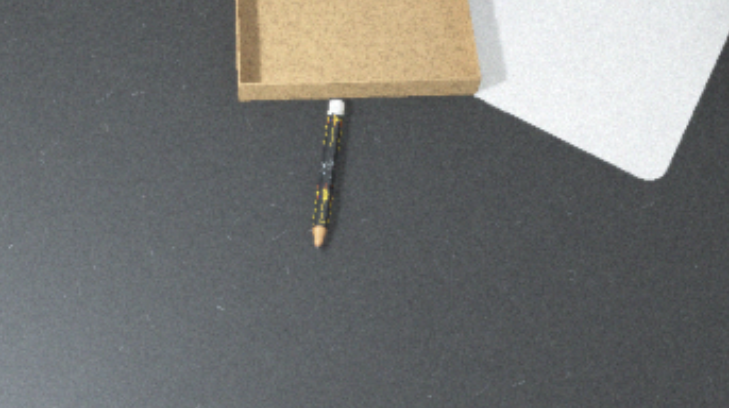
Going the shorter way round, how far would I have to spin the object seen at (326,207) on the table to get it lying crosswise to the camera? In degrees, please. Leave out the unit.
84

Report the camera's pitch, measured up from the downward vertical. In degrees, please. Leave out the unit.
27

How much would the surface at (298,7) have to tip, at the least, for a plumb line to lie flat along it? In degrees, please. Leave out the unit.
90

